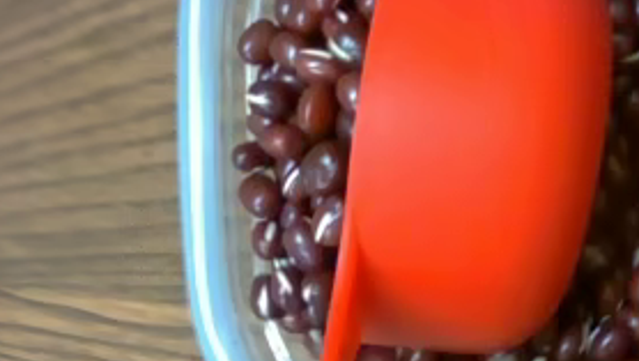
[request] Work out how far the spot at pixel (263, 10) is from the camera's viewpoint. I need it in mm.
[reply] 124 mm
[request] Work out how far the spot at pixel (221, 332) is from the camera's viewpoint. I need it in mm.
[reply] 117 mm
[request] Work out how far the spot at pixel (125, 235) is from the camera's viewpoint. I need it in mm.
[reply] 233 mm
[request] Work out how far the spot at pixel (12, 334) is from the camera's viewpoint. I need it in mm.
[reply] 261 mm
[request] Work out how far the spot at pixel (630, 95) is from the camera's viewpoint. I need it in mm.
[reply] 123 mm
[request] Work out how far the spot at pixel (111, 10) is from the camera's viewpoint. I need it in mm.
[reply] 238 mm
